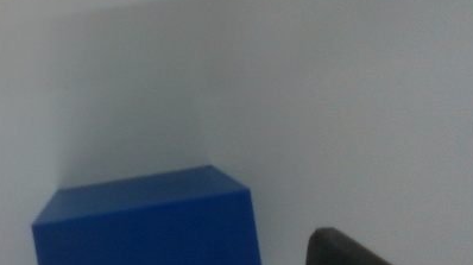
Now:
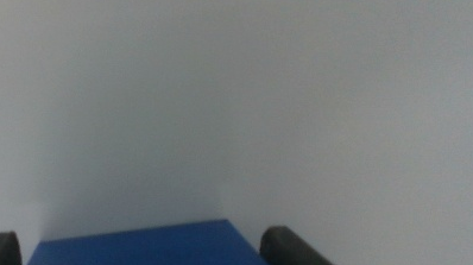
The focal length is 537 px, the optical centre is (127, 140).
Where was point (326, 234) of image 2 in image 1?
[314, 196]
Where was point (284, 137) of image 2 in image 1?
[271, 112]
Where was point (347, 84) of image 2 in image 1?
[324, 64]
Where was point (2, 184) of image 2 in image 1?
[30, 165]
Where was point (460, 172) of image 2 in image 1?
[433, 136]
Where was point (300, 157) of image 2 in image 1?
[286, 129]
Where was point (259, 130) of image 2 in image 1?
[248, 107]
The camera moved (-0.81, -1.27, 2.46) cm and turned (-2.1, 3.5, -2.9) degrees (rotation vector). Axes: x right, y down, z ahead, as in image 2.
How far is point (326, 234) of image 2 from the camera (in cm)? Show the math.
Same point in image 1: (314, 196)
Lens distortion: small
With the camera's turn undone = (314, 196) rotated by (2.1, -3.5, 2.9) degrees = (275, 184)
Disparity in x = 275 - 326 = -51 px
Pixels from centre = 275 - 127 = 148 px
Depth = (focal length * move right - pixels from centre * move ahead) / disparity = (537 * (-0.81) - 148 * 2.46) / (-51) = (-434.97 - 364.08) / (-51) = -799.05 / (-51) = 15.7 cm
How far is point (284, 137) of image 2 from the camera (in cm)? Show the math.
Same point in image 1: (271, 112)
Lens distortion: small
With the camera's turn undone = (271, 112) rotated by (2.1, -3.5, 2.9) degrees = (238, 99)
Disparity in x = 238 - 284 = -46 px
Pixels from centre = 238 - 127 = 111 px
Depth = (focal length * move right - pixels from centre * move ahead) / disparity = (537 * (-0.81) - 111 * 2.46) / (-46) = (-434.97 - 273.06) / (-46) = -708.03 / (-46) = 15.4 cm
